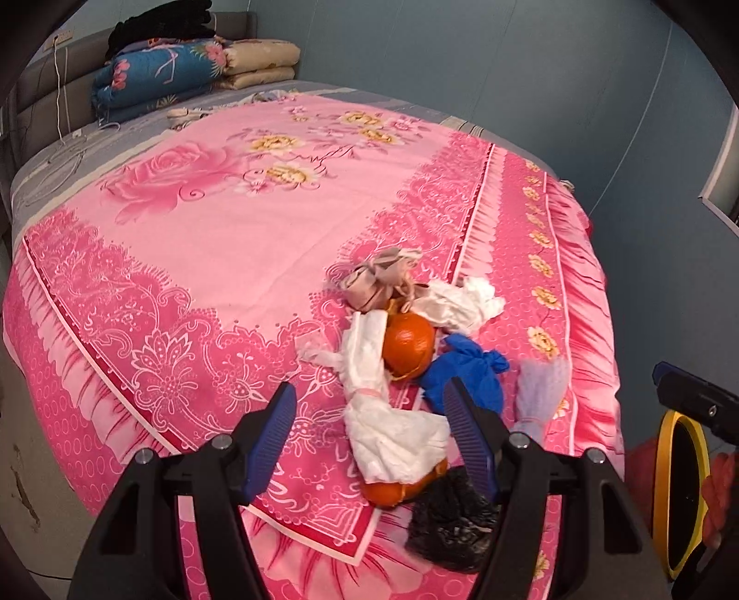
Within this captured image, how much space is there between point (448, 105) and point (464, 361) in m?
1.607

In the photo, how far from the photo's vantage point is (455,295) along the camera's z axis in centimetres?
28.1

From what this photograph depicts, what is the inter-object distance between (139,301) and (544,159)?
1750 mm

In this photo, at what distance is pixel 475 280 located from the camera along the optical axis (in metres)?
0.320

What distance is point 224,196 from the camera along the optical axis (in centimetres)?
35.7

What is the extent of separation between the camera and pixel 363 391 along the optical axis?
194mm

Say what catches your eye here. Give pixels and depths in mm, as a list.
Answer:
- long white crumpled tissue wad (393, 439): 157 mm
- beige wad (374, 282): 250 mm
- orange peel (409, 344): 219 mm

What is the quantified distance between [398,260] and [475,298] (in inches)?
4.08

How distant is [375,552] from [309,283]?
0.246 meters

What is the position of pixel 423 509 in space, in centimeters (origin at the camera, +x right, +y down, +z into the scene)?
(3.2, 11.6, 13.7)

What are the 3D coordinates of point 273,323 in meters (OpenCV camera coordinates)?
(-0.086, 0.009, 0.244)

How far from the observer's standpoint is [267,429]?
0.085 meters

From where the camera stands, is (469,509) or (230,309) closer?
(469,509)

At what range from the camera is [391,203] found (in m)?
0.416

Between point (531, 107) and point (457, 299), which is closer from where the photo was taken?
point (457, 299)

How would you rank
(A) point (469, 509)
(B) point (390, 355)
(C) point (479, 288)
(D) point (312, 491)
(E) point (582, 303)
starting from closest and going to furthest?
(A) point (469, 509)
(D) point (312, 491)
(B) point (390, 355)
(C) point (479, 288)
(E) point (582, 303)

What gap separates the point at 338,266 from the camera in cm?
30.7

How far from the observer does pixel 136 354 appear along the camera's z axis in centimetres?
18.2
